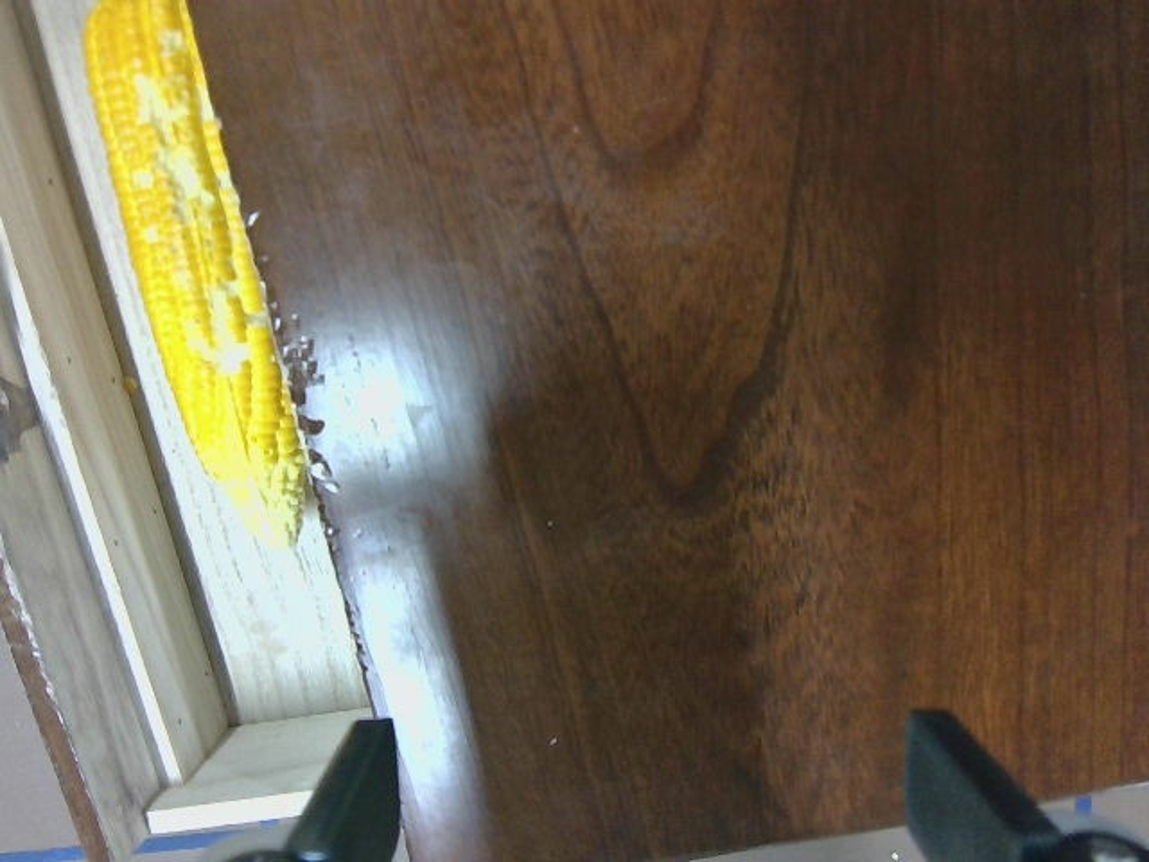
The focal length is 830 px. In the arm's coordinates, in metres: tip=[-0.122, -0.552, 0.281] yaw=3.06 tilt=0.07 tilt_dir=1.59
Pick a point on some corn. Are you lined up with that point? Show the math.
Corn: pixel (189, 246)
Where the gripper would land: (623, 589)
Offset right in the image ≈ -0.126 m
Offset up in the image ≈ 0.099 m
Image right, in the arm's axes = (cos(yaw), sin(yaw)) = (cos(3.06), sin(3.06)) = (-0.997, 0.082)
Image up, in the arm's axes = (-sin(yaw), cos(yaw)) = (-0.082, -0.997)
Move = offset right * image right + offset up * image up = -0.126 * (-0.997, 0.082) + 0.099 * (-0.082, -0.997) = (0.118, -0.109) m
Goal = tip + move = (-0.122, -0.552) + (0.118, -0.109) = (-0.004, -0.661) m
Distance to move = sqrt(0.118^2 + (-0.109)^2) = 0.161 m
Lined up (within 0.02 m)? 0.161 >= 0.02, so no
